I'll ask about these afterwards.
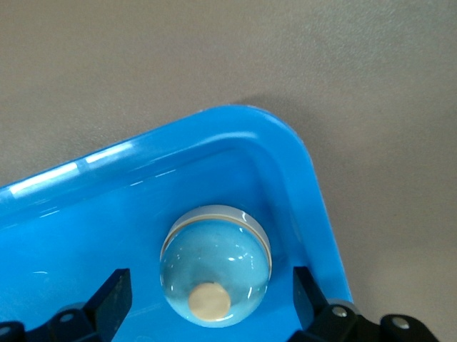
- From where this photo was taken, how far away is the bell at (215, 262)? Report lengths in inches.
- ~5.2 in
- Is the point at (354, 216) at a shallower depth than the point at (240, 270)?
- no
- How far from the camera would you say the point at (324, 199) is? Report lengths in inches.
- ~6.2 in
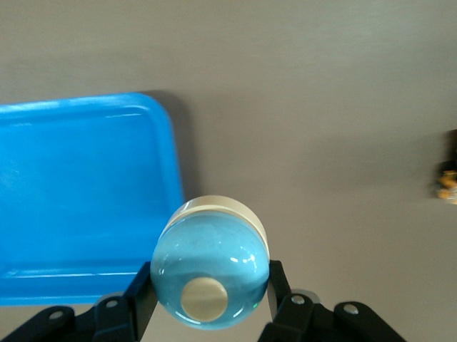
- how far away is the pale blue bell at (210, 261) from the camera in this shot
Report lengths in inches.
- ~4.7 in
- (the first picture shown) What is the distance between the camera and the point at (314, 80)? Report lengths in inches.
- ~5.6 in
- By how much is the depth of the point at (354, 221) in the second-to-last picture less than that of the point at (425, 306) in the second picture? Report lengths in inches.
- 8.3 in
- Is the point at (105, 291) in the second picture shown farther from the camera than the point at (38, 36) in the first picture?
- yes
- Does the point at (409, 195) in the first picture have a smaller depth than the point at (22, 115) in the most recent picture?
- yes
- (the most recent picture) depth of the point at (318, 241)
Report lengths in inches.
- ~13.7 in
